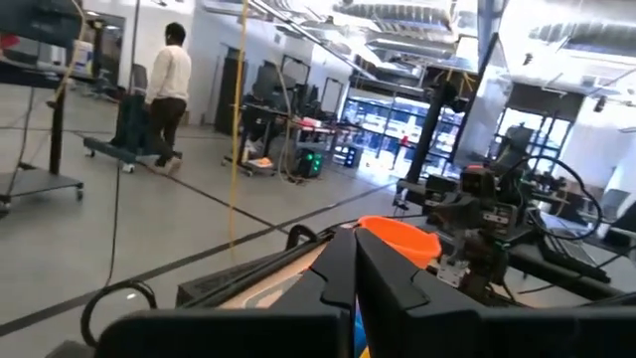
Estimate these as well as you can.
point <429, 24> vs point <85, 225> nearer camera = point <85, 225>
more distant of the person at pixel <170, 85> / point <275, 35> = point <275, 35>
the person at pixel <170, 85> to point <275, 35> dist (metres) = 2.3
point <83, 153> or point <209, 76> farther away = point <209, 76>
line length point <83, 153> to point <209, 76> (metres) = 2.5
viewer distance to point <573, 42> (metres) = 3.5
point <465, 120> z distance from camera (metres) = 1.0
